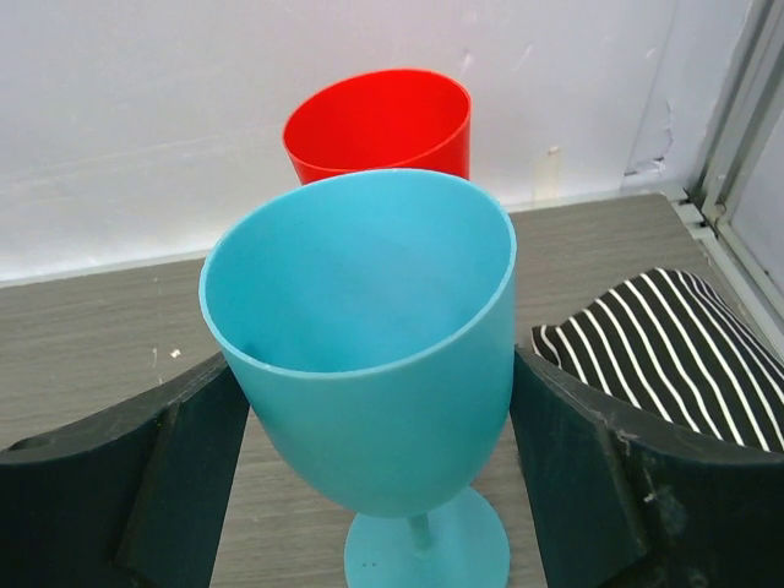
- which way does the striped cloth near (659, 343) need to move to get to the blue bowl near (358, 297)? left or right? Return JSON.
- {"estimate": "left"}
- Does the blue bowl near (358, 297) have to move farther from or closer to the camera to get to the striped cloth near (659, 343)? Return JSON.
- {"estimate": "farther"}
